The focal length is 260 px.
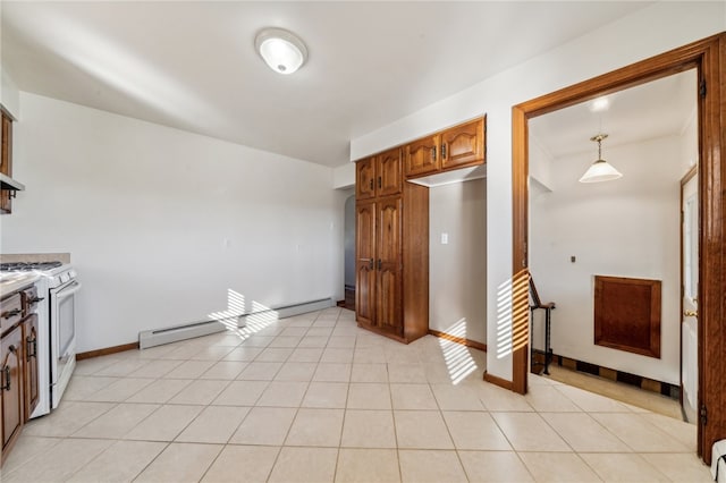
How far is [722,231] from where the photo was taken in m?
1.30

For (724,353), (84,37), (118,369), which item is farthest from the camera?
(118,369)

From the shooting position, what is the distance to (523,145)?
2.00 meters

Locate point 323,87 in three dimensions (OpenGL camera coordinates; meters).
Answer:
(-0.35, 1.36, -2.28)

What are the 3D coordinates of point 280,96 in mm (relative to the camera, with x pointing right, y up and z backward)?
(-776, 1364, -2428)

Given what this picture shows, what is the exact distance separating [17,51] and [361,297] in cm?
369

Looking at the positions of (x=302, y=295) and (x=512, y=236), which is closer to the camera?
(x=512, y=236)

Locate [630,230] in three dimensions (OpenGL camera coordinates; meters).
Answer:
(3.49, 0.14, -3.36)

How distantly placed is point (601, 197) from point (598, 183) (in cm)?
22

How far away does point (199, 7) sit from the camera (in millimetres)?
1491

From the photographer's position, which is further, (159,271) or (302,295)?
(302,295)

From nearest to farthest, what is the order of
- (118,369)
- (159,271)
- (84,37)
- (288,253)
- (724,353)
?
(724,353)
(84,37)
(118,369)
(159,271)
(288,253)

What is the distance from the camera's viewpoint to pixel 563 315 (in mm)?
3873

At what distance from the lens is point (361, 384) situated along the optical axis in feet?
6.95

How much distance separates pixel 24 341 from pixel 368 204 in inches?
119

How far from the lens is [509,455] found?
1413 millimetres

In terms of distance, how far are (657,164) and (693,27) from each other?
2625mm

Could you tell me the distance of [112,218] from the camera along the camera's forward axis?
9.01ft

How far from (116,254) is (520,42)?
162 inches

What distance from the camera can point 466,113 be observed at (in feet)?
7.59

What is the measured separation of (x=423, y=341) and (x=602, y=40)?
297 cm

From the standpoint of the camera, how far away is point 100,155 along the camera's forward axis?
8.81ft

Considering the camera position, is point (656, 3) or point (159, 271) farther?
point (159, 271)
